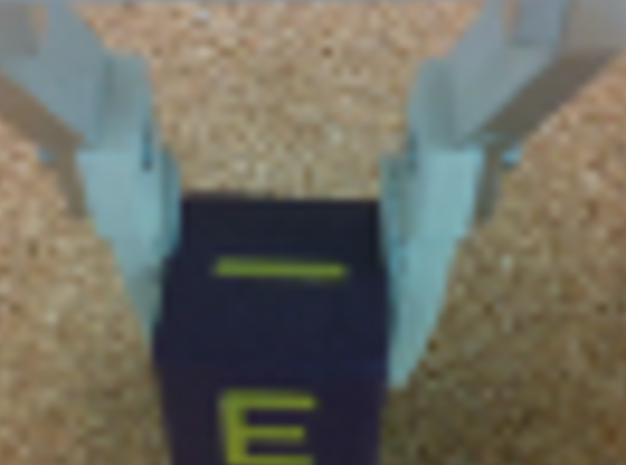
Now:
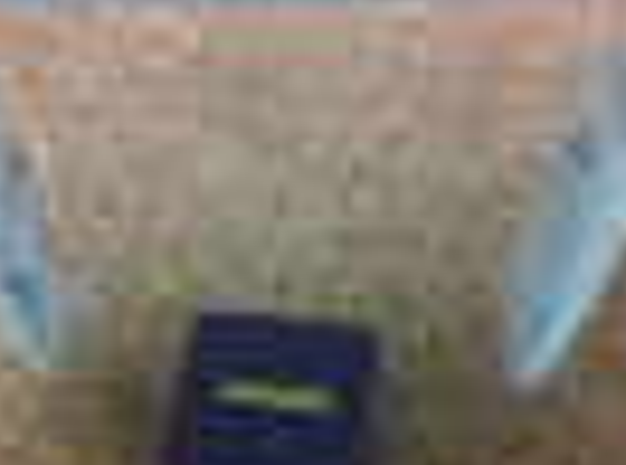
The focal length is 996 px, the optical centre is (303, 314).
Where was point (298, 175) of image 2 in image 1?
[326, 165]
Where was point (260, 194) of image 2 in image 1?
[290, 184]
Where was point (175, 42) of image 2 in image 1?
[213, 34]
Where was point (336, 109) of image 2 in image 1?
[360, 100]
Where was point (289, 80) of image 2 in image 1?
[317, 72]
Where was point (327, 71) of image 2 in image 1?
[353, 64]
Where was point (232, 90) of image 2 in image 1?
[263, 82]
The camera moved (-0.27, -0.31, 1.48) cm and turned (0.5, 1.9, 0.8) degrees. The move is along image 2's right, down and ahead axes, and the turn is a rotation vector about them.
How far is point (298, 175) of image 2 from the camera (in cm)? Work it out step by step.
Match in image 1: (326, 165)
Lens distortion: small
Without the rotation = (326, 165) rotated by (-0.5, -1.9, -0.8) degrees = (291, 174)
Parallax in x = 291 - 298 = -7 px, too small to triangulate
Depth ~ 24.7 cm
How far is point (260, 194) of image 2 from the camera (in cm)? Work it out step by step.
Match in image 1: (290, 184)
Lens distortion: small
Without the rotation = (290, 184) rotated by (-0.5, -1.9, -0.8) degrees = (255, 193)
Parallax in x = 255 - 260 = -5 px, too small to triangulate
Depth ~ 24.4 cm
